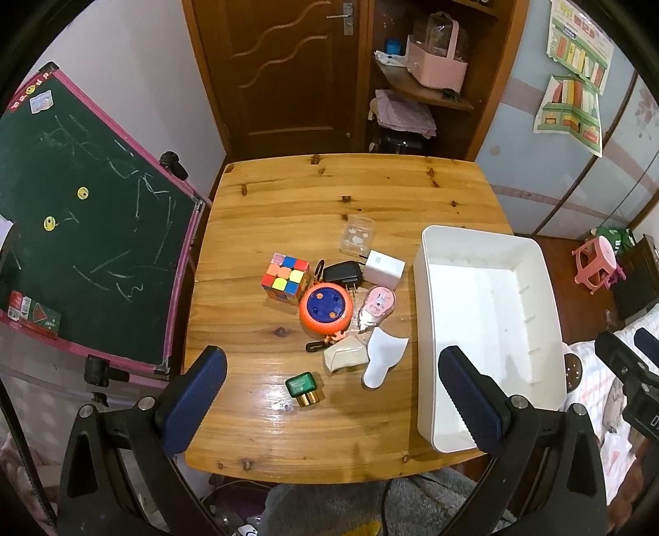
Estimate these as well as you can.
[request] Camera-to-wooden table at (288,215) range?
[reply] The wooden table at (288,215) lies at roughly 18.8 inches from the camera.
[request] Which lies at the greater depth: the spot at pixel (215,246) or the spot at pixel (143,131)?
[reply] Of the spot at pixel (215,246) and the spot at pixel (143,131), the one farther from the camera is the spot at pixel (143,131).
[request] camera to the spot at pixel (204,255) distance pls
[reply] The image puts the spot at pixel (204,255) at a depth of 17.4 inches.
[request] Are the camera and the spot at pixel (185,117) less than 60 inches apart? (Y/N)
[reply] Y
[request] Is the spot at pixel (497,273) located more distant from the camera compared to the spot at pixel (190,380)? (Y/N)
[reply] Y
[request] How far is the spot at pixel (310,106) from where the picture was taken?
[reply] The estimated depth of the spot at pixel (310,106) from the camera is 48.3 inches.
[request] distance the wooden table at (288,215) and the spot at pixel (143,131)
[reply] Between the wooden table at (288,215) and the spot at pixel (143,131), the distance is 30.9 inches.
